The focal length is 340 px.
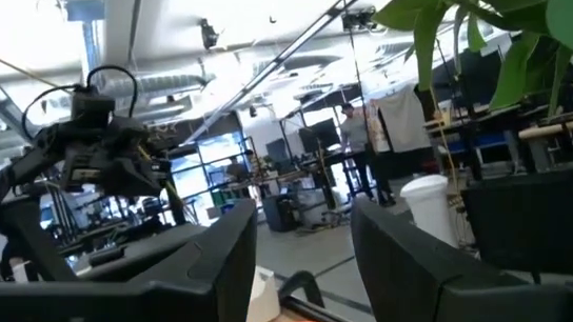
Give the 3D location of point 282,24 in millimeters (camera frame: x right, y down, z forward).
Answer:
(-55, -1937, 4767)

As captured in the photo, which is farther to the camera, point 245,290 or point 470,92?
point 470,92

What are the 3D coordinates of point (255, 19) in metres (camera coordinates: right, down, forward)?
(-0.417, -1.890, 4.464)

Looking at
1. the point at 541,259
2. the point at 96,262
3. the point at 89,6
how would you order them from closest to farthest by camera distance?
the point at 96,262, the point at 541,259, the point at 89,6

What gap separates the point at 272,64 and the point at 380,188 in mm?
2541

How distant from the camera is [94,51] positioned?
3.66 metres

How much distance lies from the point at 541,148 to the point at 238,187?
13.981 ft

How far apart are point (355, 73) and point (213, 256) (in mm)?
6214

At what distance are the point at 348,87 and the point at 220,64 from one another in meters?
2.24

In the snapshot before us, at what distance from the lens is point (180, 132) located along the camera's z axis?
5799 millimetres

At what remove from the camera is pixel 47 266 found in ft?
2.12

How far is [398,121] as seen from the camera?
6.16 meters

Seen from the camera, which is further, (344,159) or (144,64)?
(344,159)

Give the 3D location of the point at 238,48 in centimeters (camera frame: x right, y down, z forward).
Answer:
(-72.3, -168.6, 503.9)

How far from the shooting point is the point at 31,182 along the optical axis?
64.7 centimetres

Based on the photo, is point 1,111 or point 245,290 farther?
point 1,111

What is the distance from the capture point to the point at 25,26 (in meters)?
3.24

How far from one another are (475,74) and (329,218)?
302.5 cm

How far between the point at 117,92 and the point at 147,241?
155.00 inches

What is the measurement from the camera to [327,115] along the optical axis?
5.79m

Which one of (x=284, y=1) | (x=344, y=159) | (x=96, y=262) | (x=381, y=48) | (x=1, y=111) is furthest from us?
(x=381, y=48)

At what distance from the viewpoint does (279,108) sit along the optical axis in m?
5.89

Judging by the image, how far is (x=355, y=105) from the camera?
18.697ft
